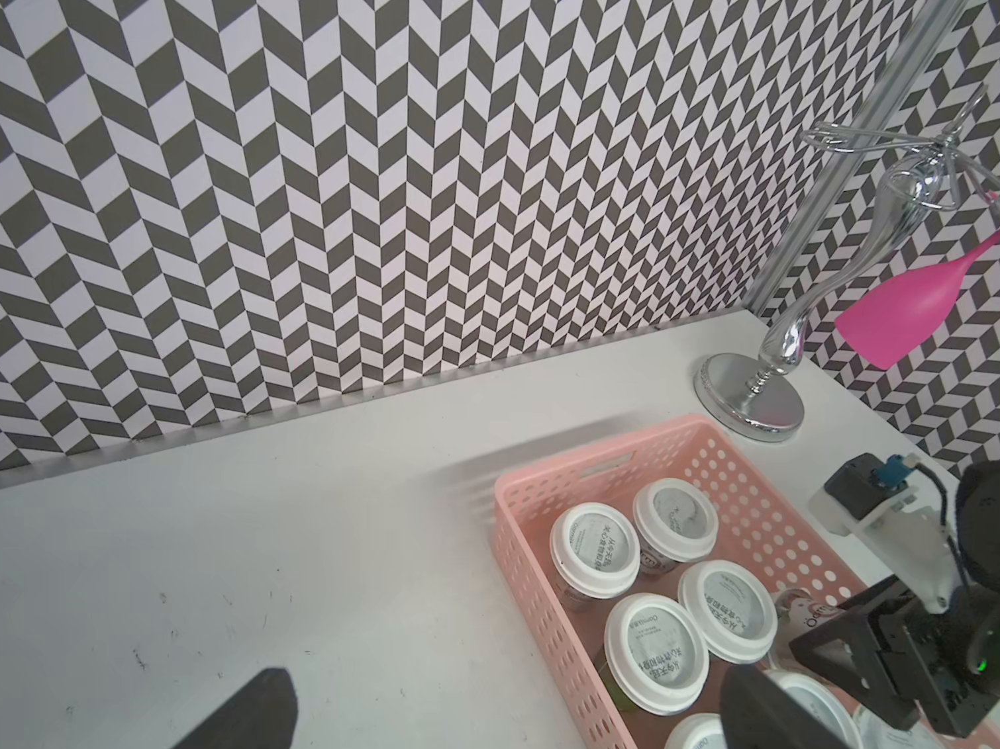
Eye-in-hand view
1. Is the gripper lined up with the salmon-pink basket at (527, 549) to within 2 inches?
No.
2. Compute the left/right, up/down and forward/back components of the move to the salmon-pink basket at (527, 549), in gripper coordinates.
Right 1.2 inches, down 5.5 inches, forward 7.6 inches.
